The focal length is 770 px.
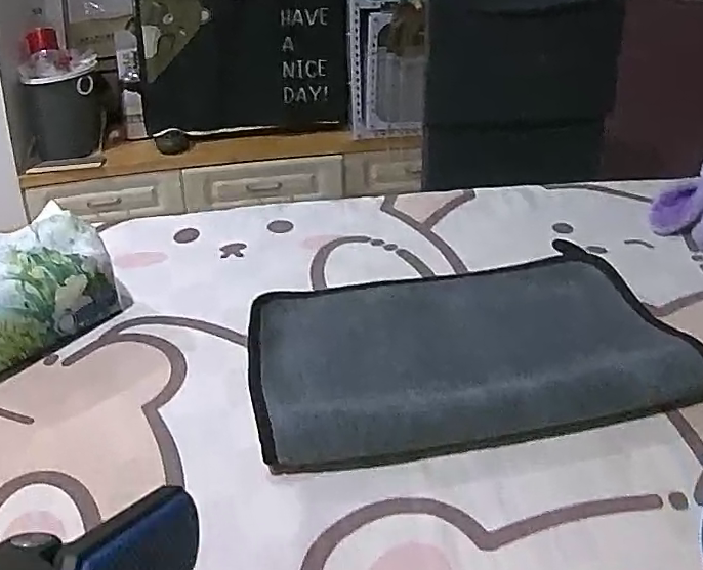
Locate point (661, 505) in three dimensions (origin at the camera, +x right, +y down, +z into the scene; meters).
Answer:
(0.178, 0.128, 0.405)

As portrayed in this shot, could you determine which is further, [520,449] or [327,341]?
[327,341]

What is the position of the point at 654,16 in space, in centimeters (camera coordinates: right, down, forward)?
(81.7, -75.5, 190.8)

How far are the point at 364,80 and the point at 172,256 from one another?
1.640 metres

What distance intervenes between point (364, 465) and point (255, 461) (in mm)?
66

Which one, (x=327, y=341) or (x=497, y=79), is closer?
(x=327, y=341)

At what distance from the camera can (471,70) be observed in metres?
1.308

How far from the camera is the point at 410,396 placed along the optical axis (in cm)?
47.5

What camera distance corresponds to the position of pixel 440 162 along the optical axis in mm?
1404

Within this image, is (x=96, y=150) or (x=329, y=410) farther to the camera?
(x=96, y=150)

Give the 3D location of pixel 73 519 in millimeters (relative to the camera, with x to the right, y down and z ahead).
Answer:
(-166, 134, 414)

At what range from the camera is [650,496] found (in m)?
0.411

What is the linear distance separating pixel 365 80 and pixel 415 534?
1945mm

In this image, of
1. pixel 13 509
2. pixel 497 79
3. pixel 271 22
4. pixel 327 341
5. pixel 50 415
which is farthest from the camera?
pixel 271 22

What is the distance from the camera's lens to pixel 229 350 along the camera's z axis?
21.70 inches

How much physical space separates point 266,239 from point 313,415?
0.903 ft

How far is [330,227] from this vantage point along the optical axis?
2.329 ft

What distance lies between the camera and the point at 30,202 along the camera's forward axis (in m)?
2.225

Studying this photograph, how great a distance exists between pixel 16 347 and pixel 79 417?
85 mm

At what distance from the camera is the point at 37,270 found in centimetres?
53.2

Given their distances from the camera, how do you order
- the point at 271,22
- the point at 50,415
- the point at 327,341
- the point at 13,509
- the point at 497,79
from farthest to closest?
the point at 271,22 > the point at 497,79 > the point at 327,341 > the point at 50,415 > the point at 13,509

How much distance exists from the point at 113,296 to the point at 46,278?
6.7 cm

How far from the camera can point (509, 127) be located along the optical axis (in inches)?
54.70
